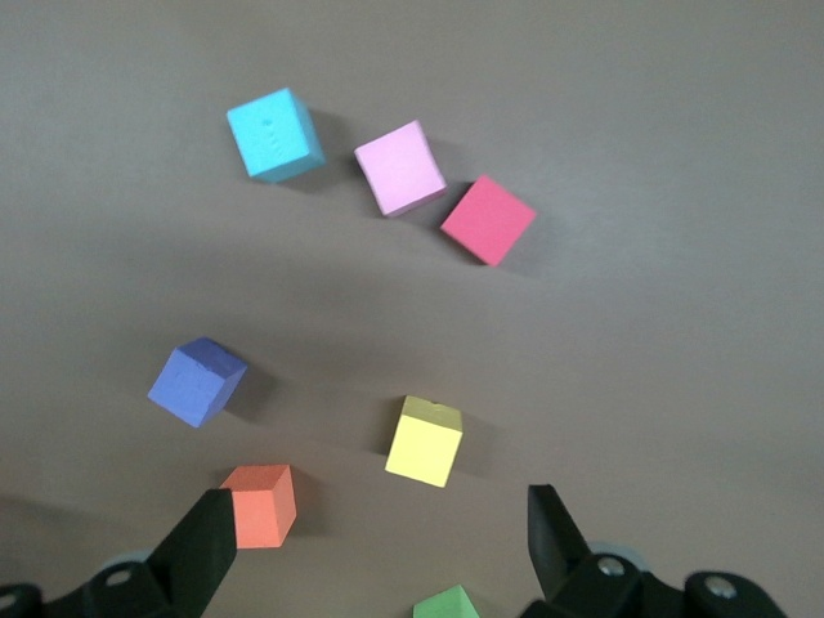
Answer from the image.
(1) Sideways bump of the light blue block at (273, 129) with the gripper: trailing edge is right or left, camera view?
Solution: right
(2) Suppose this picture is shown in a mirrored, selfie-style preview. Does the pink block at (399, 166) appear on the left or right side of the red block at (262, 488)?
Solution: left
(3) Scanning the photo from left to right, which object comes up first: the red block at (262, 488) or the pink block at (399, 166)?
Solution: the red block
